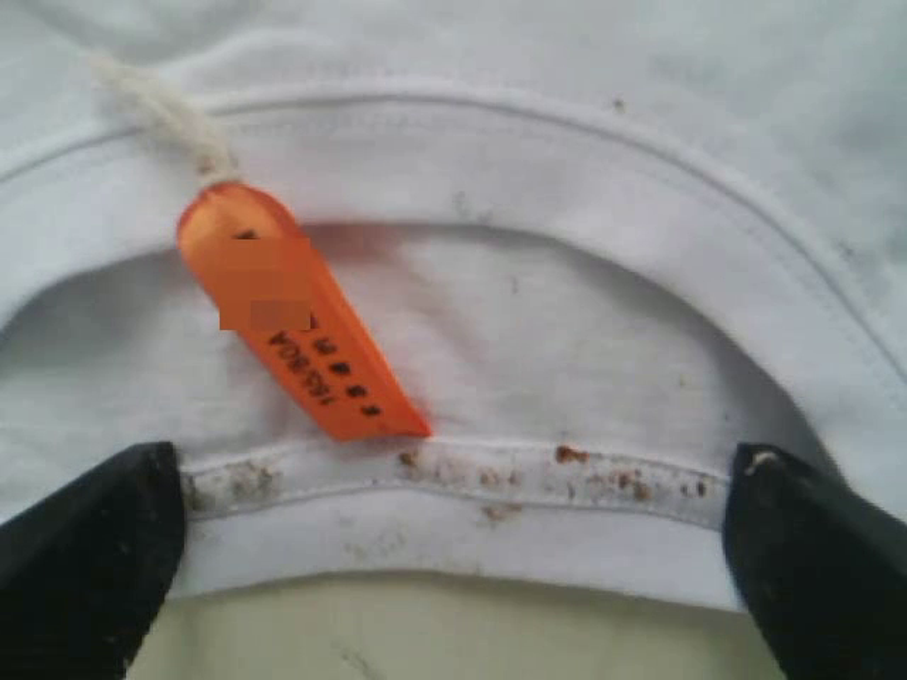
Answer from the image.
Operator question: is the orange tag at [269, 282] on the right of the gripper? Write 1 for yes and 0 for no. 0
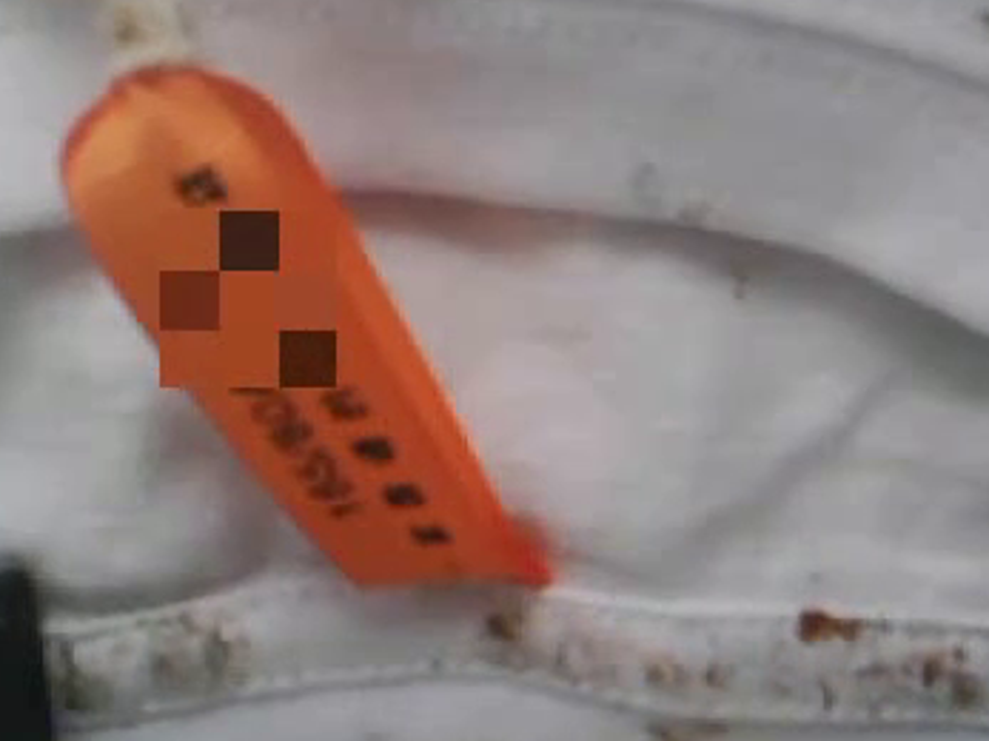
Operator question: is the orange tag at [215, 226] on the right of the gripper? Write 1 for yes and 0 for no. 0
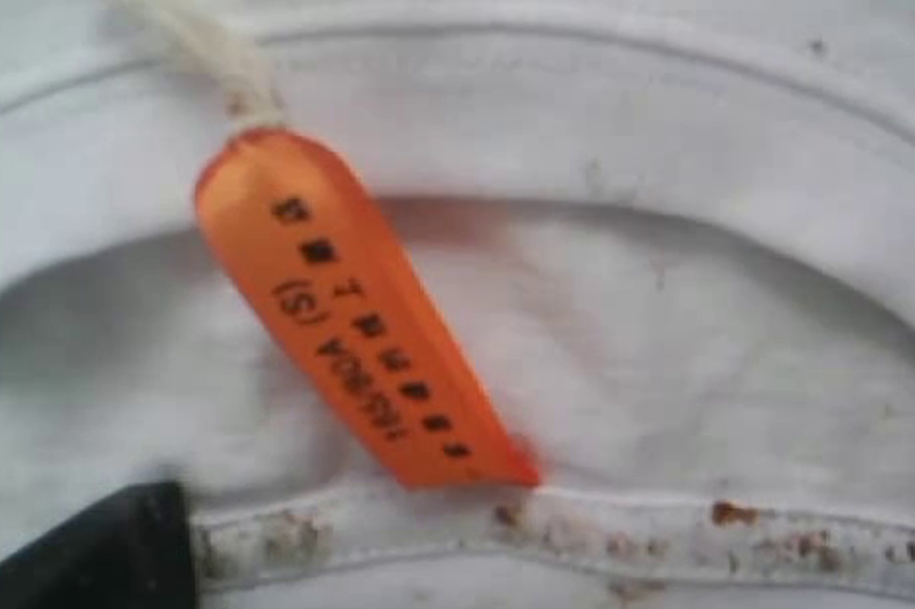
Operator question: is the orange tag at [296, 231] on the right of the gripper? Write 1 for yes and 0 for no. 0
